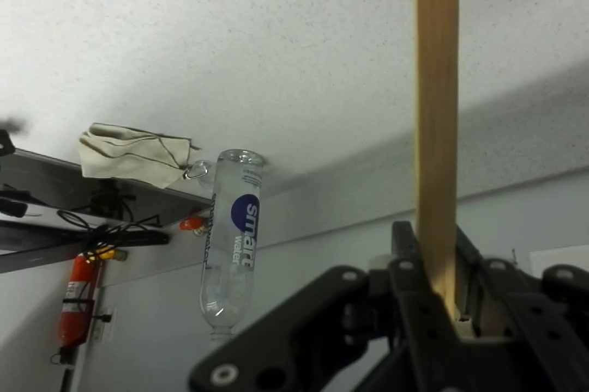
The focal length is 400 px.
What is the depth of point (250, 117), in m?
0.539
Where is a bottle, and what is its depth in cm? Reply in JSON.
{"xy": [233, 221], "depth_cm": 58.4}
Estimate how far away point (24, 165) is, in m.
0.696
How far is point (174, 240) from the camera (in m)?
1.095
